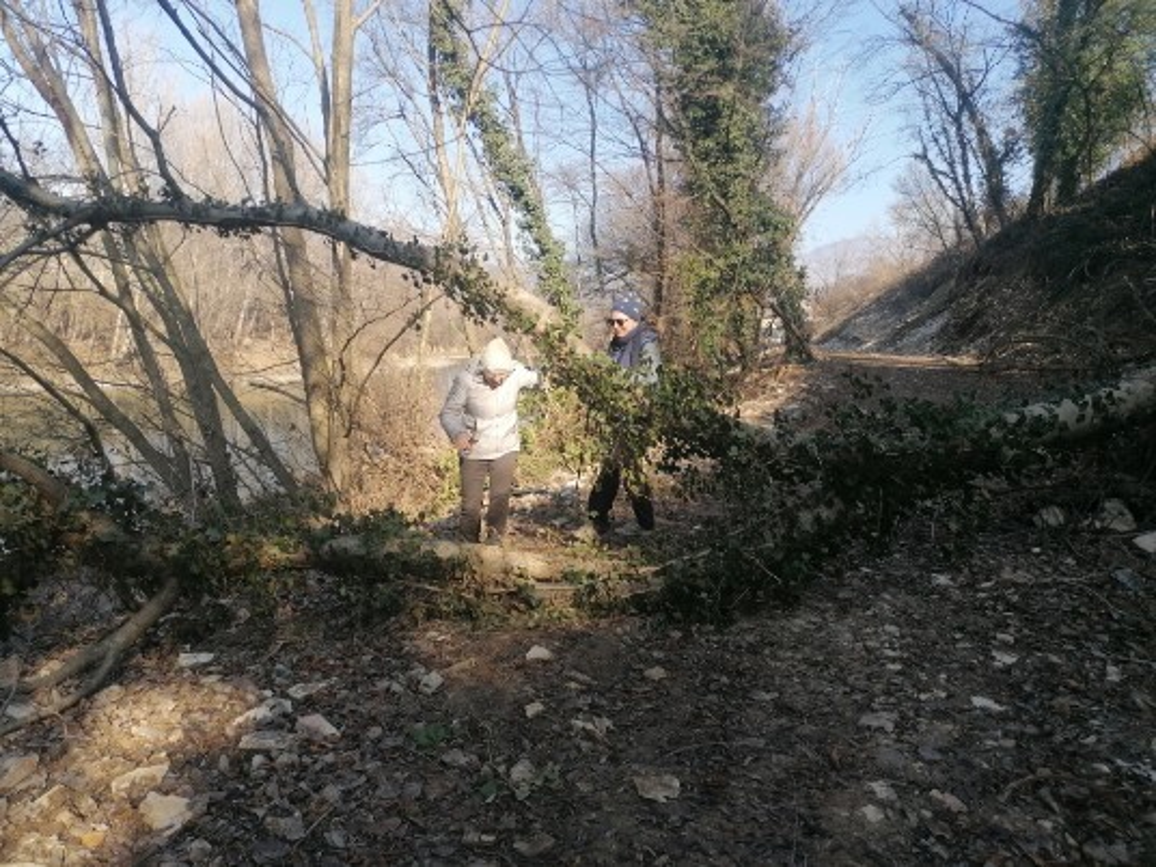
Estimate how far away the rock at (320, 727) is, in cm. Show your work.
Edges: (297, 718), (339, 737)
Physical size ~ 18.9 cm
Size in the image = sqrt((339 - 297)**2 + (737 - 718)**2) = 46 px
Focal length ~ 770 px
Depth = focal length * physical size / size in the image = 770 * 18.9 / 46 = 316.4 cm
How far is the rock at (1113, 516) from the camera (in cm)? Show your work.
Edges: (1094, 523), (1136, 523)
Physical size ~ 25.3 cm
Size in the image = 1136 - 1094 = 42 px
Depth = focal length * physical size / size in the image = 770 * 25.3 / 42 = 463.8 cm
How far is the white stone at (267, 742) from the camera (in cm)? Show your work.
Edges: (238, 740), (297, 742)
Physical size ~ 23.4 cm
Size in the image = sqrt((297 - 238)**2 + (742 - 740)**2) = 59 px
Depth = focal length * physical size / size in the image = 770 * 23.4 / 59 = 305.4 cm
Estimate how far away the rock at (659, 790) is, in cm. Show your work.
Edges: (634, 787), (681, 787)
Physical size ~ 17.0 cm
Size in the image = 681 - 634 = 47 px
Depth = focal length * physical size / size in the image = 770 * 17.0 / 47 = 278.5 cm
